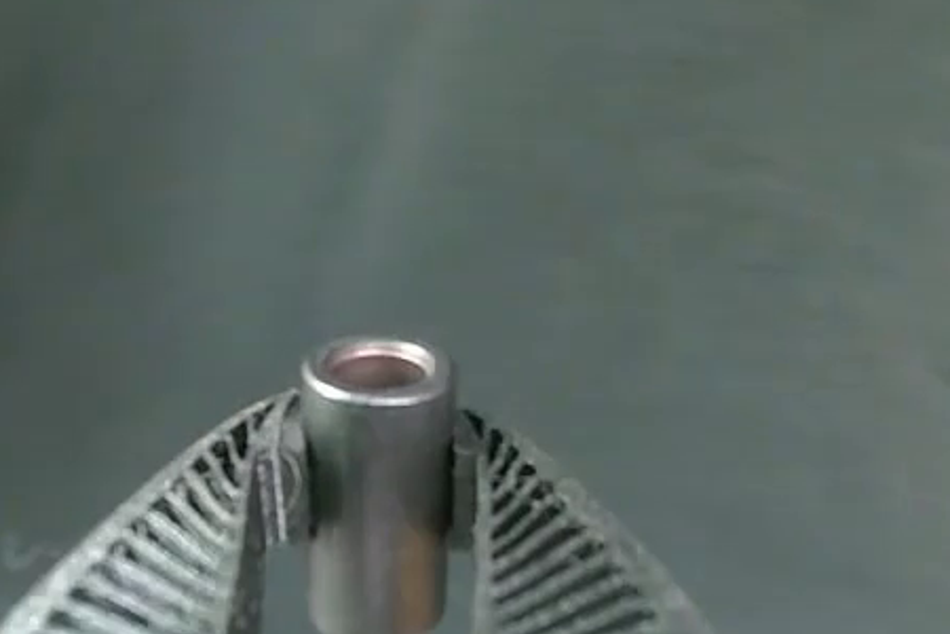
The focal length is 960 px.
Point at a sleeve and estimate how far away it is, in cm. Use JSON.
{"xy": [376, 514], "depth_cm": 12.1}
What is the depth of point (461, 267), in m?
0.333
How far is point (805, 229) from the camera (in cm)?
30.5
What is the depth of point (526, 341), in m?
0.322
